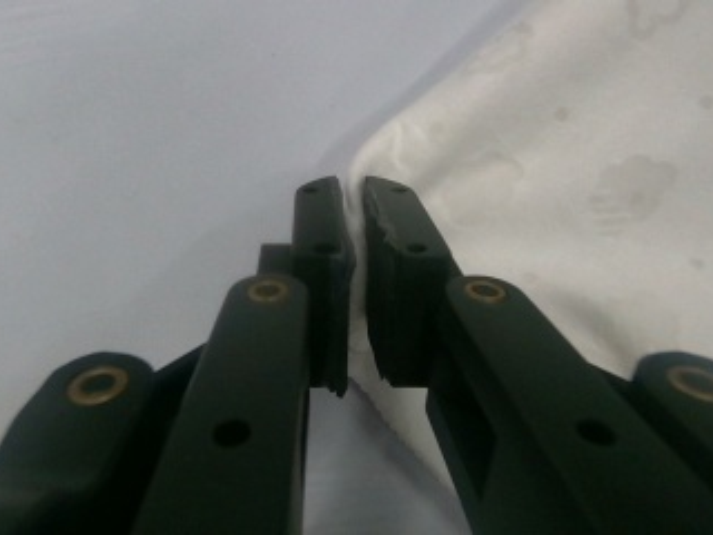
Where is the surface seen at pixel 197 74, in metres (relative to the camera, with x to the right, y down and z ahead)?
(-0.041, -0.049, 0.119)

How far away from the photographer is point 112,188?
11.0 cm

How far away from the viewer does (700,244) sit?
0.119m

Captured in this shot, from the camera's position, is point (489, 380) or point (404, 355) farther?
point (404, 355)

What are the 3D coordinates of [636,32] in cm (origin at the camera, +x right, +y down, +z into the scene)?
(6.9, -5.8, 12.5)

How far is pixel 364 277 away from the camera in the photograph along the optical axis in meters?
0.097

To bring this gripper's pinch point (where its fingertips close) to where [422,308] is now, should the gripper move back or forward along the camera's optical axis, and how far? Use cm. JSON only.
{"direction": "back", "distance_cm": 2.5}

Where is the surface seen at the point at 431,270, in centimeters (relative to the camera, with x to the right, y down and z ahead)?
(1.2, 0.1, 8.1)

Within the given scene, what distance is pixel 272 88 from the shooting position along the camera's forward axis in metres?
0.119

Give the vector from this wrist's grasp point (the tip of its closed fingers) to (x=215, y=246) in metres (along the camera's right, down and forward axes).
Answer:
(-0.028, 0.000, 0.001)

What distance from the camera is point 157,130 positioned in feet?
0.377

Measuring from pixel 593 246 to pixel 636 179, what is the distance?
0.022 meters

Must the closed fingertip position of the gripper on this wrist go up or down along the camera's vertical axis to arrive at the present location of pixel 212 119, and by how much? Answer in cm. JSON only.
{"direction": "up", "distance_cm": 3.2}

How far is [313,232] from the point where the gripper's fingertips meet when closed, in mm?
22

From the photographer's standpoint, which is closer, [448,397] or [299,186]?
[448,397]

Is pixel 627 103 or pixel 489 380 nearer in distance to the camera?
pixel 489 380

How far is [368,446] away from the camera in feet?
0.335

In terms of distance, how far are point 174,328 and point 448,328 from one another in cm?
6.1

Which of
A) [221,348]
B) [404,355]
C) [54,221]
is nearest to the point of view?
[221,348]

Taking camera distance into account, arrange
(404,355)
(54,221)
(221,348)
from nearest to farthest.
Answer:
(221,348) → (404,355) → (54,221)

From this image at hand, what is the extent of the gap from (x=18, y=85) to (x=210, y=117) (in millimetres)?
50

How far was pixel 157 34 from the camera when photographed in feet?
0.400

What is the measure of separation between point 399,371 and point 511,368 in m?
0.026

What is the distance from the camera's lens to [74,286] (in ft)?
0.339

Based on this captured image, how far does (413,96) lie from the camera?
12.1 centimetres

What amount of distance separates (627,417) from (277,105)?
0.319 ft

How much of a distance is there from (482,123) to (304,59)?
0.155 feet
